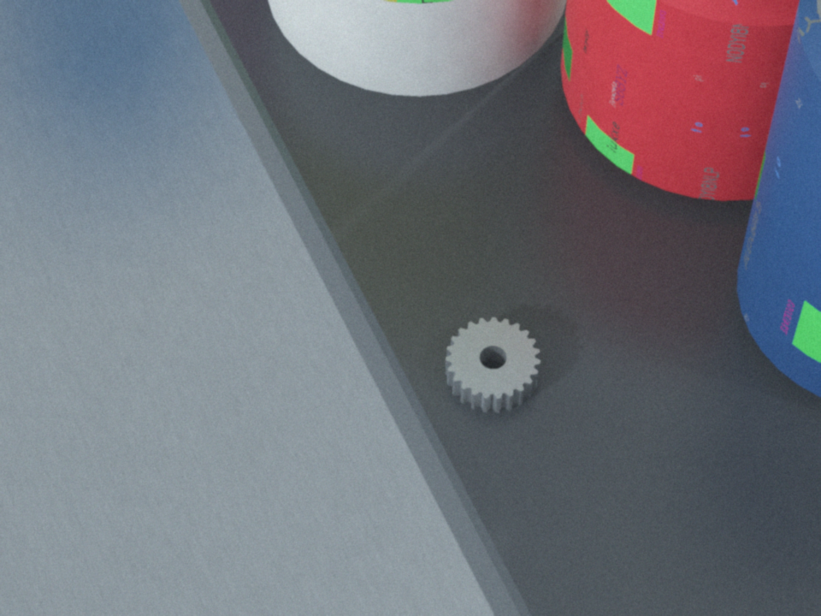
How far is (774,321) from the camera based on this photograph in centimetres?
54.2

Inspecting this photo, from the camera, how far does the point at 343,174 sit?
594 millimetres

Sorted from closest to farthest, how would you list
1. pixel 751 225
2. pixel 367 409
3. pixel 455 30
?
pixel 751 225 → pixel 455 30 → pixel 367 409

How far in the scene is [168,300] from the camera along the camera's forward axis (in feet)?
4.480

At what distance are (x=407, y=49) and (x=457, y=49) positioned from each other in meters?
0.014

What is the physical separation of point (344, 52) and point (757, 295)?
13.6cm

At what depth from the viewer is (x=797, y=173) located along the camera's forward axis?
496 millimetres

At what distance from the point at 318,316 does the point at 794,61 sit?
89.1 cm

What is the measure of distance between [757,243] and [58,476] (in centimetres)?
82.7

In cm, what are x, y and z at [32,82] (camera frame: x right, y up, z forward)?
(-25.3, 15.1, 145.6)

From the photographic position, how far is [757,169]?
1.870 ft

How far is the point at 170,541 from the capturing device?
50.30 inches

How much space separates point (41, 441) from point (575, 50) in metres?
0.797

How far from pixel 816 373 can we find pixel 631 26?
0.098 meters

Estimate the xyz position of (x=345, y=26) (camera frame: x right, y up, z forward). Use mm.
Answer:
(-18, 76, 589)

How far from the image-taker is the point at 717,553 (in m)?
0.534

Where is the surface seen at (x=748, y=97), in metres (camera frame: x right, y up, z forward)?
(0.084, 0.052, 0.543)

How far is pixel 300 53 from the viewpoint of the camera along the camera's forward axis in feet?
2.020

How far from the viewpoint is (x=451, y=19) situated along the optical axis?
1.906 ft

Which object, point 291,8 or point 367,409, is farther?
point 367,409

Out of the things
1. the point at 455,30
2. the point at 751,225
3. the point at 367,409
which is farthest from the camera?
the point at 367,409
